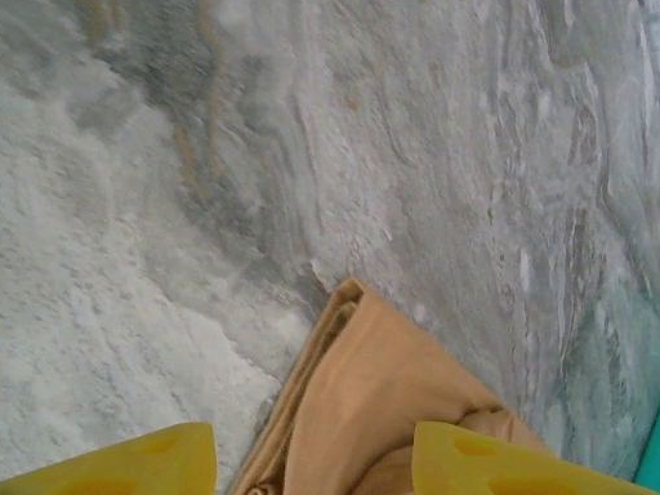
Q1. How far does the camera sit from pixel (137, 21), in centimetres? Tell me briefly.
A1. In camera coordinates, pixel (137, 21) has a depth of 16.1cm.

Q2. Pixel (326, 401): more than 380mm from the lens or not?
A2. No

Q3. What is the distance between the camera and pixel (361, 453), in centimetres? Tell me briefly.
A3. Pixel (361, 453) sits 24.9cm from the camera.

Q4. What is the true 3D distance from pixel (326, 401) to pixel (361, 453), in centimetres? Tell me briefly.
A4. Measured point to point, pixel (326, 401) and pixel (361, 453) are 4.2cm apart.

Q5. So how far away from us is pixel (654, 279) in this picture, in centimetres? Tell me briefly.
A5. The distance between the lens and pixel (654, 279) is 54.5cm.

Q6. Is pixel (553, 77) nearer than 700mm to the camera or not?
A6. Yes

